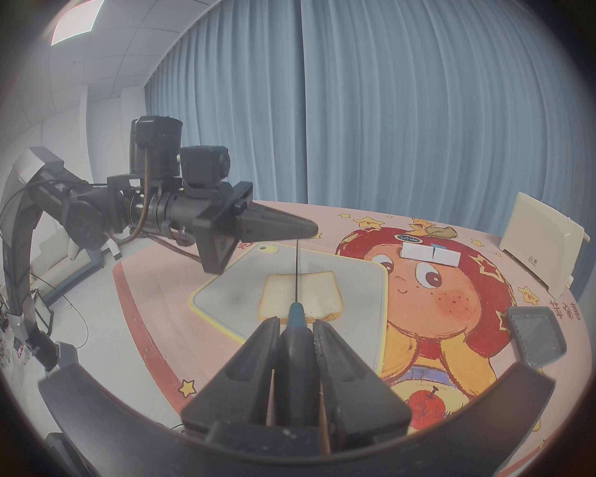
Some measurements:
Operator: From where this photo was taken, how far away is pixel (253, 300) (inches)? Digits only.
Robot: 8.0
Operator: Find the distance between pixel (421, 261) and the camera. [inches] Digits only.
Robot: 9.9
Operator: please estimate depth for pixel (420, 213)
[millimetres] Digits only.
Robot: 810
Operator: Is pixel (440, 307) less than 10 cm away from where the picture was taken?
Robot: no
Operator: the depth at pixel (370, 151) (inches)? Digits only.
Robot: 32.1
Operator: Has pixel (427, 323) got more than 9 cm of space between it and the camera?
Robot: yes
